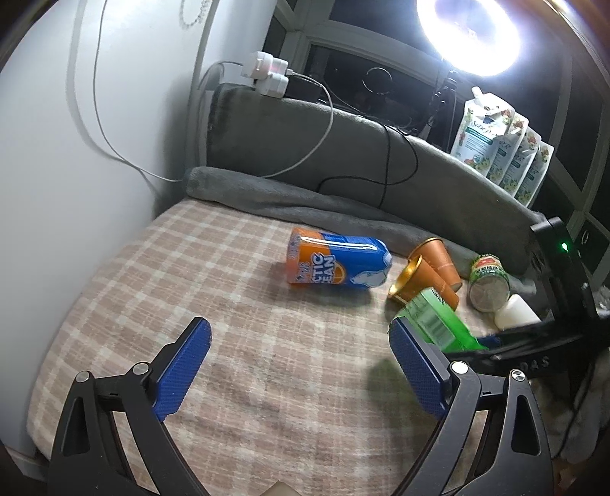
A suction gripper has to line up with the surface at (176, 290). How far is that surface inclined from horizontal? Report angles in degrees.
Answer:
approximately 0 degrees
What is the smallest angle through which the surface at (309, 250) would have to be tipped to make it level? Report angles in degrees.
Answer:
approximately 42 degrees
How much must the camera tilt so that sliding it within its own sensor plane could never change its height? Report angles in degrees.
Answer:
approximately 56 degrees
